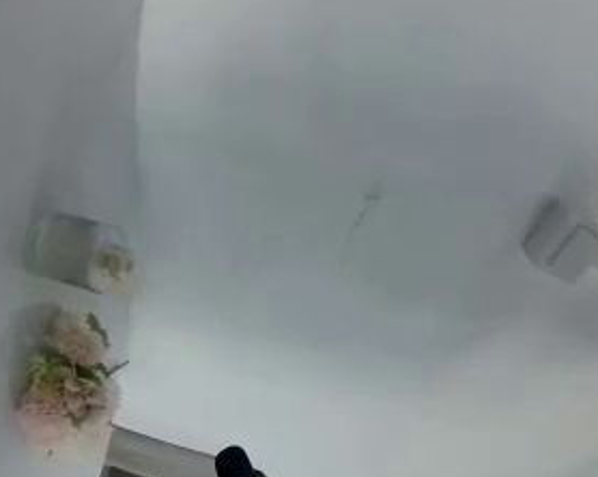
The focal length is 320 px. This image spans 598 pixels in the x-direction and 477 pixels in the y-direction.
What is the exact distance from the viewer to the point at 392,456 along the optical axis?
725mm

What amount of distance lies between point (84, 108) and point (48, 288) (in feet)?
0.62

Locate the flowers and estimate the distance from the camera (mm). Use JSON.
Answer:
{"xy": [65, 379], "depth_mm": 262}

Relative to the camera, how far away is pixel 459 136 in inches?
14.22

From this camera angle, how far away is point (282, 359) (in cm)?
58.0

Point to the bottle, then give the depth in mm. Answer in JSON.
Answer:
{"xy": [80, 250], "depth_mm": 253}

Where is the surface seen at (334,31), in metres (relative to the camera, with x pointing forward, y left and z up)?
(0.330, -0.037, 0.218)

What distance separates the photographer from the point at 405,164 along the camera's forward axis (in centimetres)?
38.9

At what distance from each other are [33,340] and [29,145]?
191 millimetres

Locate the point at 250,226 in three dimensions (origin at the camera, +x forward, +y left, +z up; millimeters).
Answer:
(458, 67, 18)

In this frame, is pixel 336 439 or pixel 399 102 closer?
pixel 399 102

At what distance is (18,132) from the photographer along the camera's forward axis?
220mm

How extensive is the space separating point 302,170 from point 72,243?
26.9cm

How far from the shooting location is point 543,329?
471 mm

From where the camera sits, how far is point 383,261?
0.46 meters

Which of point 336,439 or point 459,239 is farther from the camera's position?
point 336,439

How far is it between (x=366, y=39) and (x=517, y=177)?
0.23 m

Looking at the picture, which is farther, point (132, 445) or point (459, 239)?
point (132, 445)

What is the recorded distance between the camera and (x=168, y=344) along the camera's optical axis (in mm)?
594
